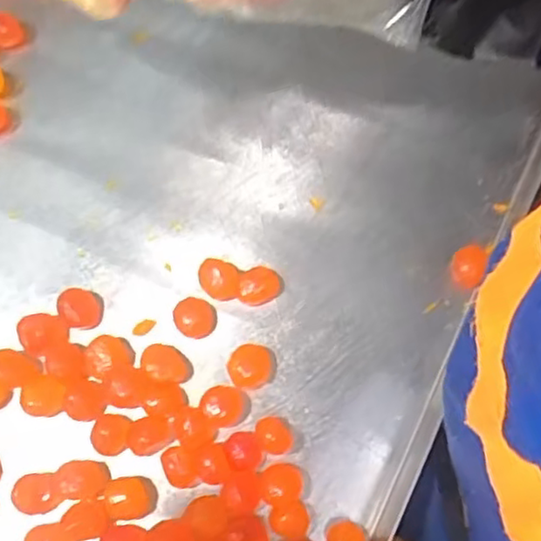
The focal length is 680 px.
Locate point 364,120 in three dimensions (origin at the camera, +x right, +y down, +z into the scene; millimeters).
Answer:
(63, -99, 481)

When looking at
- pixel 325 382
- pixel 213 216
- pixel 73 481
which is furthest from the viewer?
pixel 213 216

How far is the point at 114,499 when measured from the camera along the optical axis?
380 millimetres

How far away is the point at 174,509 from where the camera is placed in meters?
0.390

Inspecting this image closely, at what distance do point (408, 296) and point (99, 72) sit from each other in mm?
268

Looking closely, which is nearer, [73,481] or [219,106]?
[73,481]

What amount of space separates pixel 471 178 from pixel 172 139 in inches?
8.06

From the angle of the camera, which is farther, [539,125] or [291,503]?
[539,125]

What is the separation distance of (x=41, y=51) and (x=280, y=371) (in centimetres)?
28.6

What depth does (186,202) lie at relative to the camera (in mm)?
467

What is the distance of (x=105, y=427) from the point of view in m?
0.397

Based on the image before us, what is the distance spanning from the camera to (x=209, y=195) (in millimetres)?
467

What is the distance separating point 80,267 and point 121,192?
0.195ft

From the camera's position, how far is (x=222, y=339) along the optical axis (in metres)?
0.433

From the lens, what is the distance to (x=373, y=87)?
0.487 meters

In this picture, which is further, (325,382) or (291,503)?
(325,382)

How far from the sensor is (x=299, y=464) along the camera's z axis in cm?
40.3

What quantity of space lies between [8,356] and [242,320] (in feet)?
0.485

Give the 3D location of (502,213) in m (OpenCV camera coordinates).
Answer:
(0.151, -0.035, 0.457)

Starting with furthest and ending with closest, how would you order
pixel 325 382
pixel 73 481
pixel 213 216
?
pixel 213 216
pixel 325 382
pixel 73 481

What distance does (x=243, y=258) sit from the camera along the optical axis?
0.450 metres

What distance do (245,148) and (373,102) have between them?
9.2 cm

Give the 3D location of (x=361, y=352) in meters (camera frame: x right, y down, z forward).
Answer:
(0.058, 0.053, 0.427)
